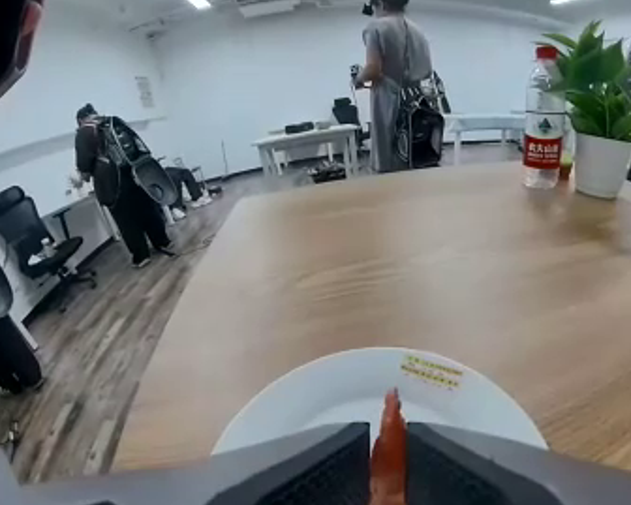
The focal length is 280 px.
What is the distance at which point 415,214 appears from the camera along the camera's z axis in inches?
15.37

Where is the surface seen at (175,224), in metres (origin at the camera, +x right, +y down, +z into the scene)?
(-1.840, -0.386, 3.738)

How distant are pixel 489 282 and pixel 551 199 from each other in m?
0.282

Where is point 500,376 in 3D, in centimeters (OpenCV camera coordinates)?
(11.4, 7.8, 14.2)

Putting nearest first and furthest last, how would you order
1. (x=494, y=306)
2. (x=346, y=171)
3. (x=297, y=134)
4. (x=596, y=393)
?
(x=596, y=393), (x=494, y=306), (x=297, y=134), (x=346, y=171)

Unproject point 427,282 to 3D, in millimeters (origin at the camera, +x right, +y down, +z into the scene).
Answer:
(103, 27, 247)

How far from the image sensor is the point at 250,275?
326mm

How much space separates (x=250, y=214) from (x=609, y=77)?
26.29 inches

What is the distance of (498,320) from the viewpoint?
18.3 cm

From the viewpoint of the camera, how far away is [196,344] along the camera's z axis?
9.37 inches

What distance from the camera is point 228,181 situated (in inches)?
225.95

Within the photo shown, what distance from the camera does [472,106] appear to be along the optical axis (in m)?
4.970

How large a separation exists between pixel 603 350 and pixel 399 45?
181.5 centimetres

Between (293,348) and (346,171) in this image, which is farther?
(346,171)

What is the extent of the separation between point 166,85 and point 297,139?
4.333 m

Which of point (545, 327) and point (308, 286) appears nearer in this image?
point (545, 327)

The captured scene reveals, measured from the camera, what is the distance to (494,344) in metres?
0.165

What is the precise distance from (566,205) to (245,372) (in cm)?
48.5

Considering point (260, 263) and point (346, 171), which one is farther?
point (346, 171)

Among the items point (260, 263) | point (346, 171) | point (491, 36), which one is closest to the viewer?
point (260, 263)

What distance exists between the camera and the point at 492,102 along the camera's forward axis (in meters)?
4.860

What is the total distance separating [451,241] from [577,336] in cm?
18.0

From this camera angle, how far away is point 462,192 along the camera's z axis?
1.460ft
